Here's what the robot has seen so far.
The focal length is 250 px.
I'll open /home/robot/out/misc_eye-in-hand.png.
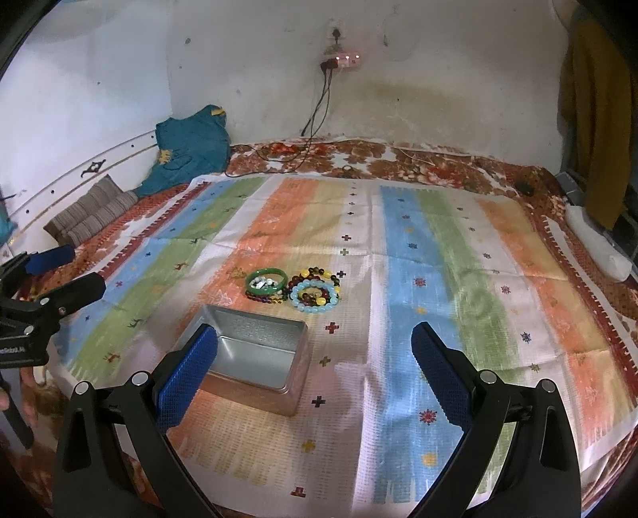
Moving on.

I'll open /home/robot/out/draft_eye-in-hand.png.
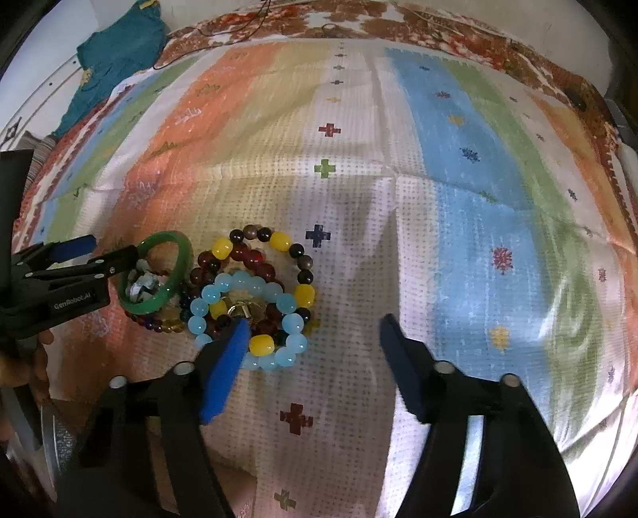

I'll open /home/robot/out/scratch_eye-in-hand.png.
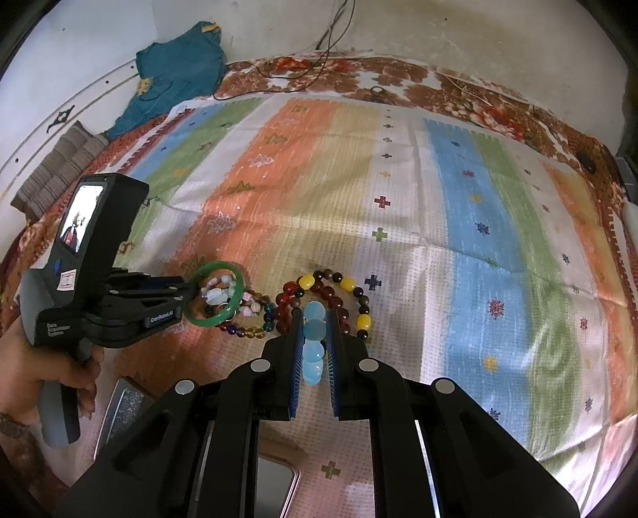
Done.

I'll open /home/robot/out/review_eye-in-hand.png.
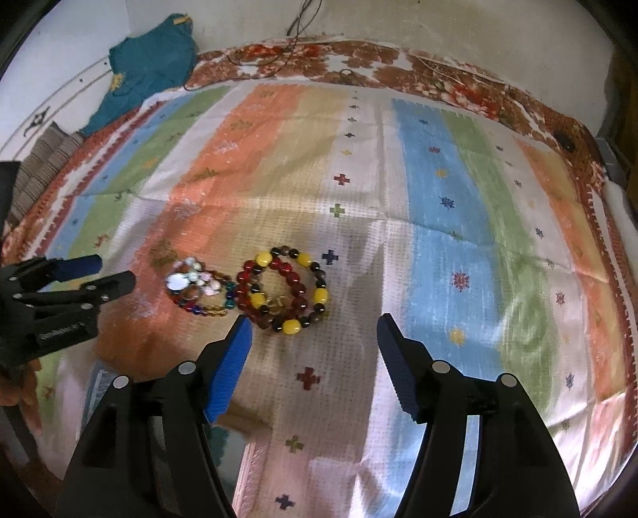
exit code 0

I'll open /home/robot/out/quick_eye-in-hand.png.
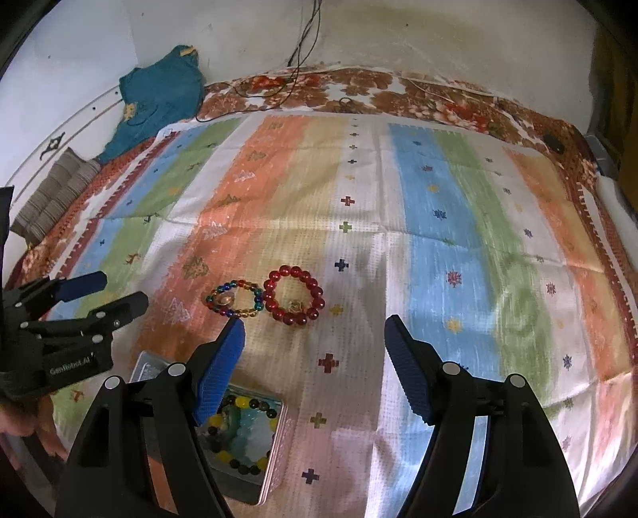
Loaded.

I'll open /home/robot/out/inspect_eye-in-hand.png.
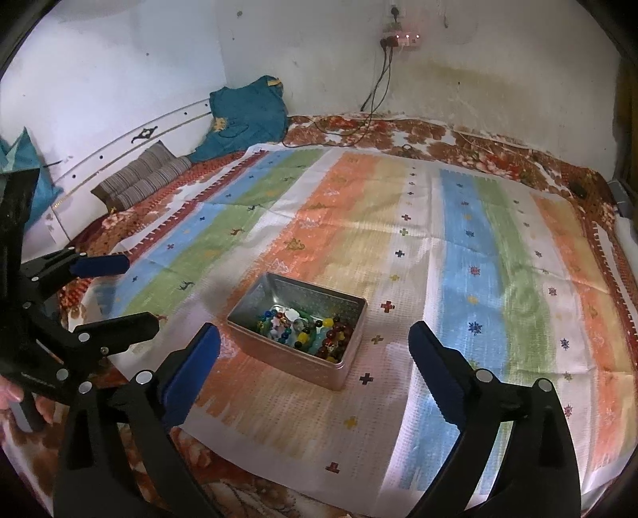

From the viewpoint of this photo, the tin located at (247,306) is 0.30 m away.
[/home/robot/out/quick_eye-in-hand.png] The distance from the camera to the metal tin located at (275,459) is 0.16 m.
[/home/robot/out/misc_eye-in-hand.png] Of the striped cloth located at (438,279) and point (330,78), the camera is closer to the striped cloth located at (438,279).
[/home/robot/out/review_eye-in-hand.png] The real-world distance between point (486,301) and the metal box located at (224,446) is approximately 0.27 m.
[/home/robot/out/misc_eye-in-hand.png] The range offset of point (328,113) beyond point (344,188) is 0.22 m.
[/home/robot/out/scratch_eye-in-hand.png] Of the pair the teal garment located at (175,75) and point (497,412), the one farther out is the teal garment located at (175,75).
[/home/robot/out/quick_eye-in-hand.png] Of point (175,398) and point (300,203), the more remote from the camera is point (300,203).
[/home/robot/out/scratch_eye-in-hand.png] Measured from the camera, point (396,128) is 0.41 m away.
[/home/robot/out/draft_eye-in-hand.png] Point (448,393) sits 0.06 m from the camera.
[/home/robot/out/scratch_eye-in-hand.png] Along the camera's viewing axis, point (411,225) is 0.27 m out.
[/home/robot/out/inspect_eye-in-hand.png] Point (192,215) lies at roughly 0.57 m from the camera.
